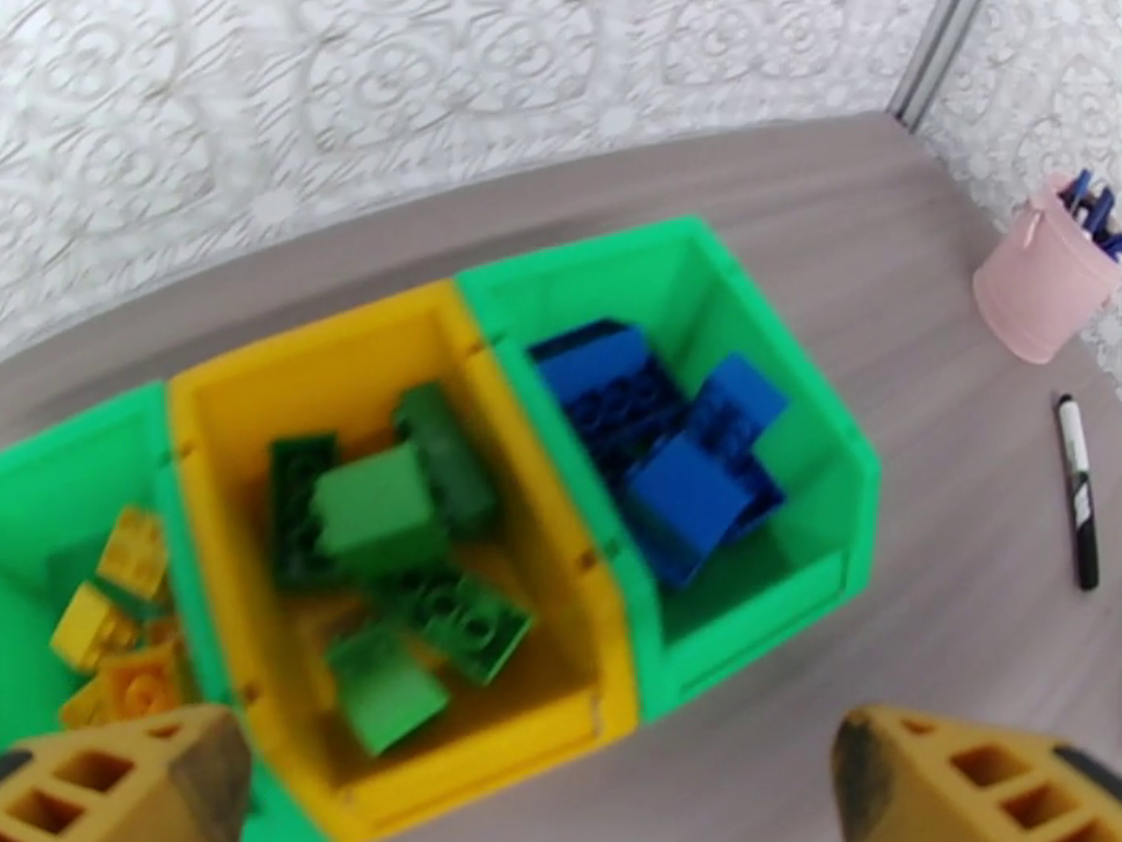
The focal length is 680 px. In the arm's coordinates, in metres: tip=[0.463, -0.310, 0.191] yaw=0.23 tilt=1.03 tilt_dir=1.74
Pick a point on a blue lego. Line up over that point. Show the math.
Blue lego: pixel (681, 501)
Going straight down, the gripper lands at: (487, 780)
Offset right in the picture ~ 0.069 m
Offset up in the picture ~ 0.100 m
Picture right, in the arm's axes = (cos(yaw), sin(yaw)) = (cos(0.23), sin(0.23)) = (0.974, 0.228)
Picture up, in the arm's axes = (-sin(yaw), cos(yaw)) = (-0.228, 0.974)
Move = offset right * picture right + offset up * picture up = 0.069 * (0.974, 0.228) + 0.100 * (-0.228, 0.974) = (0.044, 0.113) m
Target = tip + move = (0.463, -0.310) + (0.044, 0.113) = (0.507, -0.197) m
Distance to move = sqrt(0.044**2 + 0.113**2) = 0.121 m
Lined up to begin with (within 0.02 m)? 0.121 >= 0.02, so no
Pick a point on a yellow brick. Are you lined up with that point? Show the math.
Yellow brick: pixel (90, 630)
Going straight down, the gripper lands at: (487, 780)
Offset right in the picture ~ -0.165 m
Offset up in the picture ~ 0.039 m
Picture right, in the arm's axes = (cos(yaw), sin(yaw)) = (cos(0.23), sin(0.23)) = (0.974, 0.228)
Picture up, in the arm's axes = (-sin(yaw), cos(yaw)) = (-0.228, 0.974)
Move = offset right * picture right + offset up * picture up = -0.165 * (0.974, 0.228) + 0.039 * (-0.228, 0.974) = (-0.170, 0.000) m
Target = tip + move = (0.463, -0.310) + (-0.170, 0.000) = (0.293, -0.310) m
Distance to move = sqrt((-0.170)**2 + 0.000**2) = 0.170 m
Lined up (within 0.02 m)? 0.170 >= 0.02, so no
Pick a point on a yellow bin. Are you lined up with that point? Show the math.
Yellow bin: pixel (332, 375)
Going straight down, the gripper lands at: (487, 780)
Offset right in the picture ~ -0.067 m
Offset up in the picture ~ 0.147 m
Picture right, in the arm's axes = (cos(yaw), sin(yaw)) = (cos(0.23), sin(0.23)) = (0.974, 0.228)
Picture up, in the arm's axes = (-sin(yaw), cos(yaw)) = (-0.228, 0.974)
Move = offset right * picture right + offset up * picture up = -0.067 * (0.974, 0.228) + 0.147 * (-0.228, 0.974) = (-0.099, 0.128) m
Target = tip + move = (0.463, -0.310) + (-0.099, 0.128) = (0.364, -0.182) m
Distance to move = sqrt((-0.099)**2 + 0.128**2) = 0.162 m
Lined up (within 0.02 m)? 0.162 >= 0.02, so no
